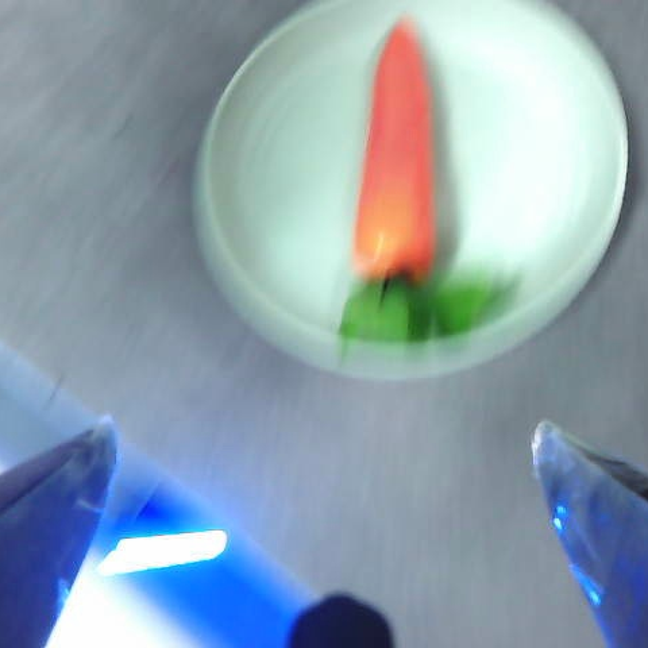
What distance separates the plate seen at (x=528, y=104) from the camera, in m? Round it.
approx. 0.30 m
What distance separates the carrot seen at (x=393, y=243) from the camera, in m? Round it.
approx. 0.26 m
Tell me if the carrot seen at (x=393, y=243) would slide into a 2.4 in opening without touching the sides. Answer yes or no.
yes
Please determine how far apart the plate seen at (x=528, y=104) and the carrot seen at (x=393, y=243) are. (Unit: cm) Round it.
approx. 11 cm
